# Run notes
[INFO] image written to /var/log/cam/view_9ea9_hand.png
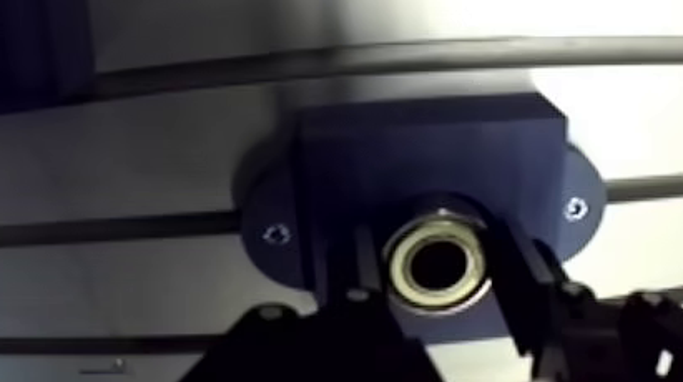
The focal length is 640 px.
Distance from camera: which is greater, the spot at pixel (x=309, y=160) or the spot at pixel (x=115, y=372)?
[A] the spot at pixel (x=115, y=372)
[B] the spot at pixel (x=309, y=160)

A

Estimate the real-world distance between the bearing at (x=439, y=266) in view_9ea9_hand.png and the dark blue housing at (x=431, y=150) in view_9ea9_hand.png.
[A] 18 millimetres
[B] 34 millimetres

B

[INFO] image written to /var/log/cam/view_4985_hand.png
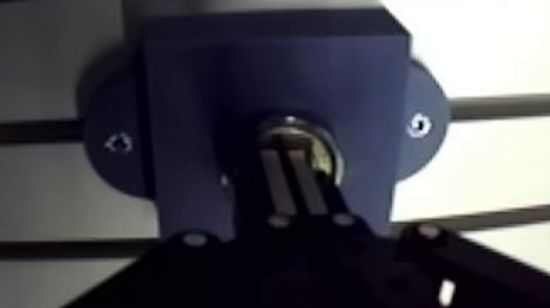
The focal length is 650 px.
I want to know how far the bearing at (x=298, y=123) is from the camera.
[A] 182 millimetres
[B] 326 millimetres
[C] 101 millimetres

A

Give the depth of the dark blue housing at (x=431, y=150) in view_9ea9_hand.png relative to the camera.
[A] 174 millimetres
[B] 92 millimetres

A

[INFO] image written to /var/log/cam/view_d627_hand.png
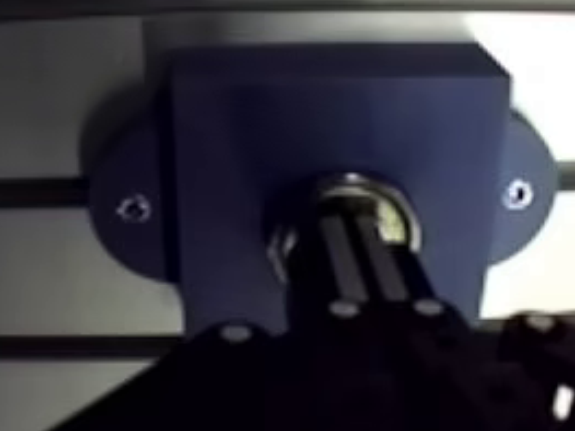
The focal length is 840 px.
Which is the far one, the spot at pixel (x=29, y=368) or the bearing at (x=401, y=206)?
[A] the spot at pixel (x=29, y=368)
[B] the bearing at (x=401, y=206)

A

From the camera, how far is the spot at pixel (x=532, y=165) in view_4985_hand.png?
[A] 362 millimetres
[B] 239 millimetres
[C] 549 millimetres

B

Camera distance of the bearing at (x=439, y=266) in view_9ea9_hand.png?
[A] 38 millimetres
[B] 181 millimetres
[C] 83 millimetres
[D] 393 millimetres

B

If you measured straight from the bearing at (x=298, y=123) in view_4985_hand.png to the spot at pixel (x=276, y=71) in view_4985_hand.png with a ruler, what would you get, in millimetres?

16 millimetres

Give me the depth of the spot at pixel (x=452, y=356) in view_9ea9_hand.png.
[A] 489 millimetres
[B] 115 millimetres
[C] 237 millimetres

C

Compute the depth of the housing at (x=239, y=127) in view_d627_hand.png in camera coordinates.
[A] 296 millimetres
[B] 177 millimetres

B

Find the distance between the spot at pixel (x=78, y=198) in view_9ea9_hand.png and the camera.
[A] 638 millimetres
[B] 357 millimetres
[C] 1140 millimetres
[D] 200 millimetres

D

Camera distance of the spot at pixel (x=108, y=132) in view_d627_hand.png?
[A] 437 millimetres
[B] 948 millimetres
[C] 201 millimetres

C

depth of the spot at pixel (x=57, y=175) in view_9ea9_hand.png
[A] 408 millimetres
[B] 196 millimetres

B

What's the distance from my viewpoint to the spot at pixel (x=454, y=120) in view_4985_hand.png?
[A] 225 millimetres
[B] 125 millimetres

A

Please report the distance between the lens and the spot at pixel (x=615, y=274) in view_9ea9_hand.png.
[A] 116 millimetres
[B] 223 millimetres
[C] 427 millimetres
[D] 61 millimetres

B

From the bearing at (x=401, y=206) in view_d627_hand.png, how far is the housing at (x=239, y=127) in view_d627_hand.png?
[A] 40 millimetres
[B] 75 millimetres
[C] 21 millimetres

A

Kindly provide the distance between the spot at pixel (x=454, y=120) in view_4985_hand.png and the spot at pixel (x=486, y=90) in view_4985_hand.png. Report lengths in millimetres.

16 millimetres

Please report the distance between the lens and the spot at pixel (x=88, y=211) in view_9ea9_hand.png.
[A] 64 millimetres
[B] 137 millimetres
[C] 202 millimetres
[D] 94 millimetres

C

